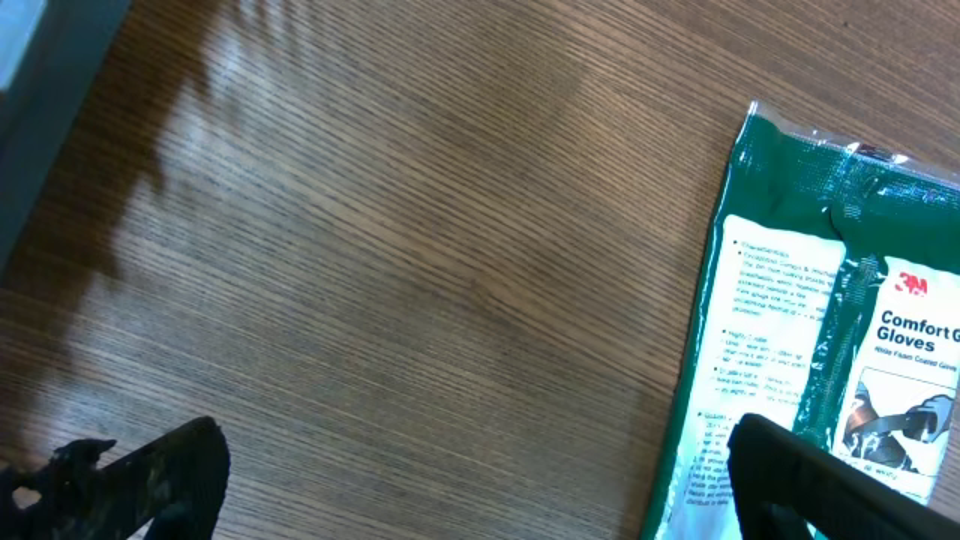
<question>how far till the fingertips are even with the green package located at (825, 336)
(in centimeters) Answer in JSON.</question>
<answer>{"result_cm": 10.0}</answer>
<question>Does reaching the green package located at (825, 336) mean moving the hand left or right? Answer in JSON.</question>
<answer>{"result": "right"}</answer>
